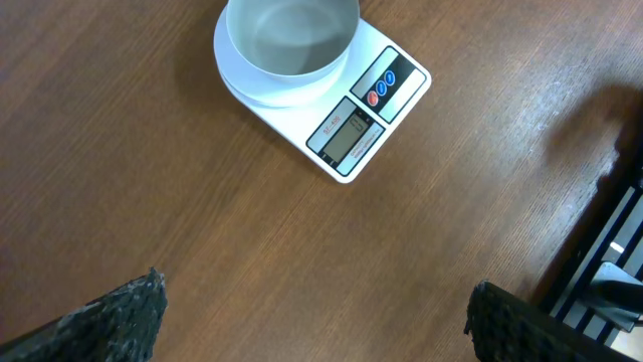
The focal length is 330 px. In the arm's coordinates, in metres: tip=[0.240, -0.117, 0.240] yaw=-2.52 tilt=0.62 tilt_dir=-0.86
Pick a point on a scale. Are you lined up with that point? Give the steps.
Scale: pixel (338, 115)
Going straight down, the gripper lands at: (336, 251)
Gap right in the picture: about 0.002 m
Gap up in the picture: about 0.141 m
Picture right, in the arm's axes = (cos(yaw), sin(yaw)) = (cos(-2.52), sin(-2.52)) = (-0.813, -0.582)
Picture up, in the arm's axes = (-sin(yaw), cos(yaw)) = (0.582, -0.813)
Move = gap right * picture right + gap up * picture up = 0.002 * (-0.813, -0.582) + 0.141 * (0.582, -0.813) = (0.080, -0.116) m
Goal = tip + move = (0.240, -0.117) + (0.080, -0.116) = (0.320, -0.233) m
Distance to move = sqrt(0.080^2 + (-0.116)^2) = 0.141 m
Lined up (within 0.02 m)? 0.141 >= 0.02, so no
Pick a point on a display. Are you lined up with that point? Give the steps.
Display: pixel (338, 147)
Going straight down, the gripper lands at: (336, 251)
Gap right in the picture: about 0.002 m
Gap up in the picture: about 0.107 m
Picture right, in the arm's axes = (cos(yaw), sin(yaw)) = (cos(-2.52), sin(-2.52)) = (-0.813, -0.582)
Picture up, in the arm's axes = (-sin(yaw), cos(yaw)) = (0.582, -0.813)
Move = gap right * picture right + gap up * picture up = 0.002 * (-0.813, -0.582) + 0.107 * (0.582, -0.813) = (0.061, -0.088) m
Goal = tip + move = (0.240, -0.117) + (0.061, -0.088) = (0.301, -0.205) m
Distance to move = sqrt(0.061^2 + (-0.088)^2) = 0.107 m
Lined up (within 0.02 m)? 0.107 >= 0.02, so no
